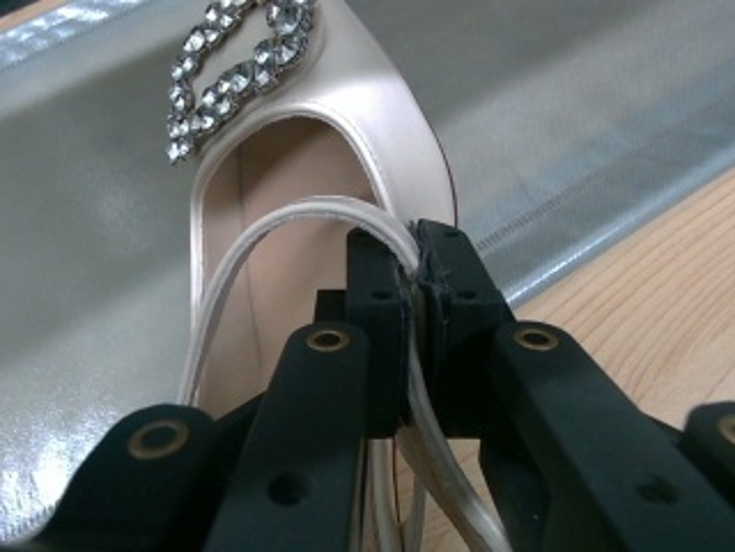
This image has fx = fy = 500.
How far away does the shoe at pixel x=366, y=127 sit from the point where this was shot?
128 mm
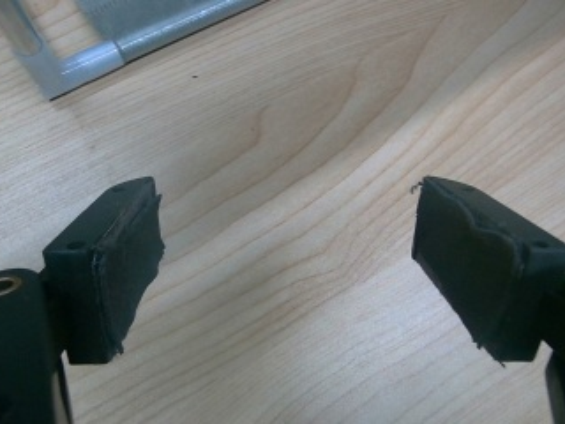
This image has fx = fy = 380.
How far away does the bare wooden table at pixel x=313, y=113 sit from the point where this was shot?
172 mm
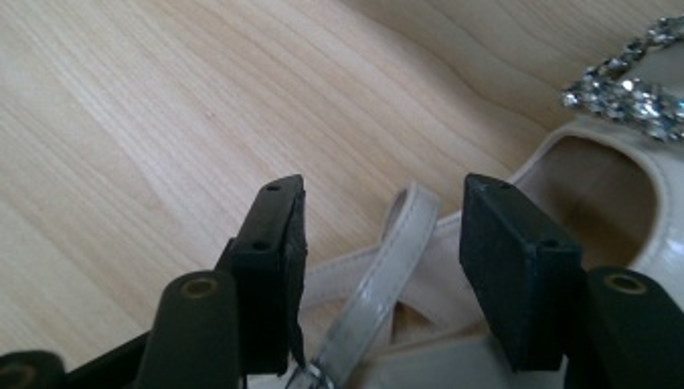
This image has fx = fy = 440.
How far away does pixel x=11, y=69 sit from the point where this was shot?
164 mm
